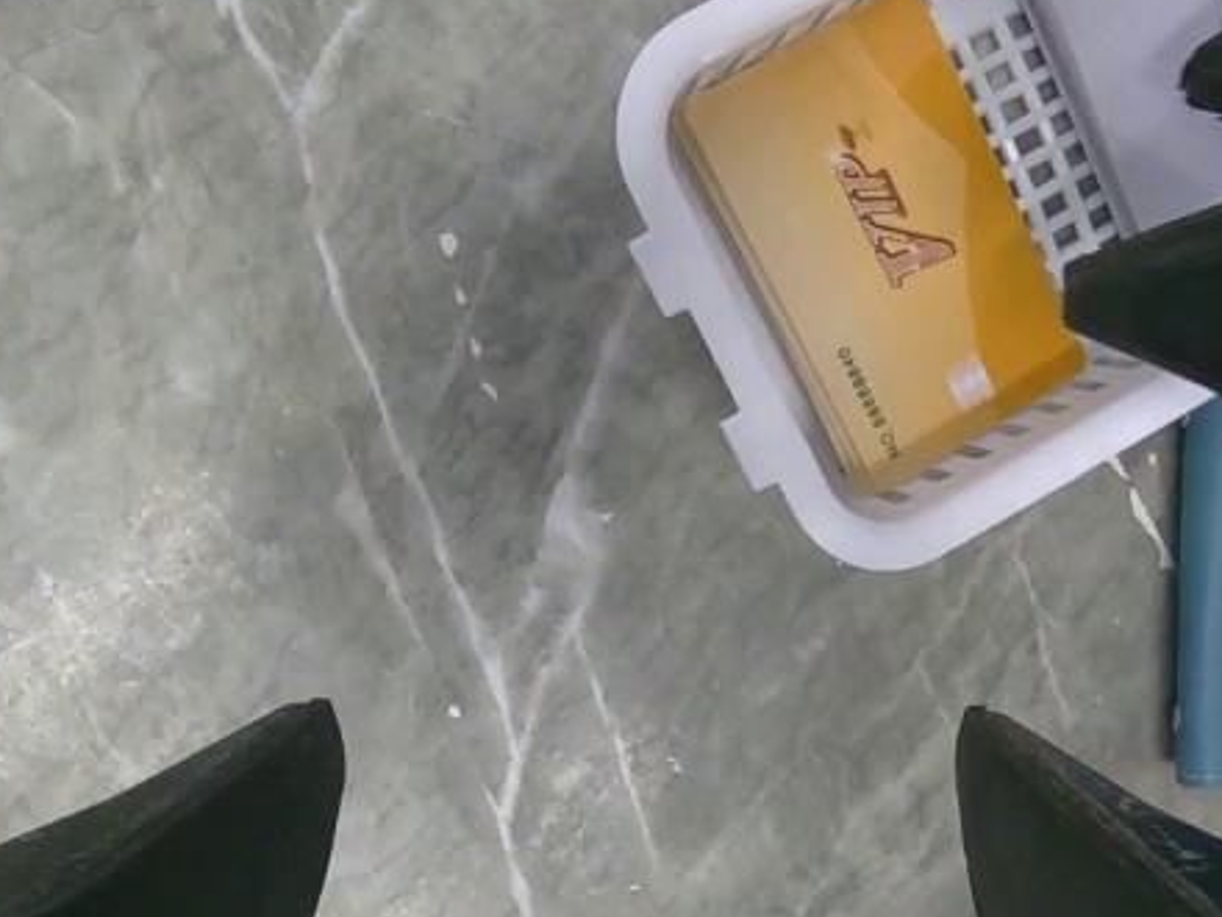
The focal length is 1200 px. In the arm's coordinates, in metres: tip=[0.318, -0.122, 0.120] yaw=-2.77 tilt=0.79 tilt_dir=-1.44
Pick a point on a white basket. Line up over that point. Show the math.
White basket: at (890, 529)
Spot straight below the gripper: (544, 609)
Error right in the picture ≈ 0.060 m
Error up in the picture ≈ 0.019 m
Picture right, in the arm's axes = (cos(yaw), sin(yaw)) = (cos(-2.77), sin(-2.77)) = (-0.932, -0.363)
Picture up, in the arm's axes = (-sin(yaw), cos(yaw)) = (0.363, -0.932)
Move = error right · picture right + error up · picture up = 0.060 · (-0.932, -0.363) + 0.019 · (0.363, -0.932) = (-0.049, -0.039) m
Goal = tip + move = (0.318, -0.122) + (-0.049, -0.039) = (0.269, -0.161) m
Length of the move = √((-0.049)² + (-0.039)²) = 0.063 m
Already lined up (within 0.02 m)? 0.063 ≥ 0.02, so no
